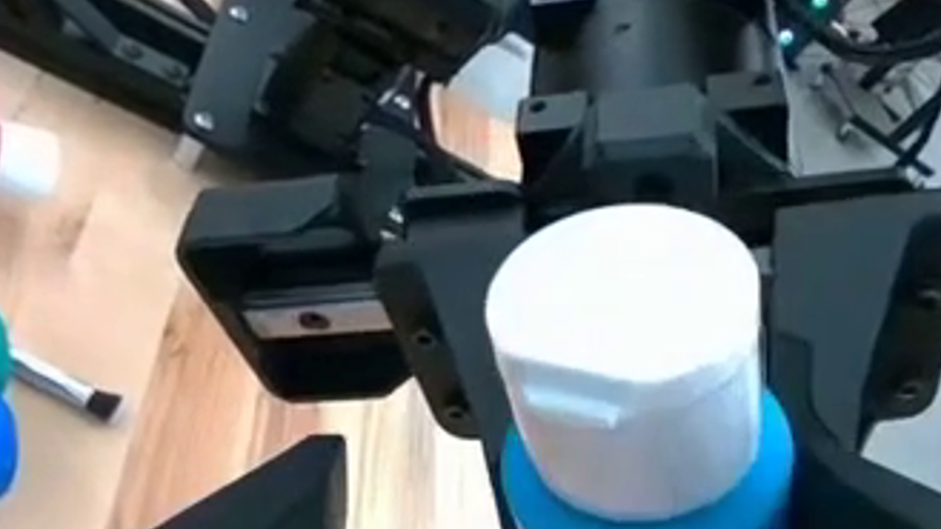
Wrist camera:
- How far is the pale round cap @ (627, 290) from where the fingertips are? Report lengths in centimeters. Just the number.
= 2.7
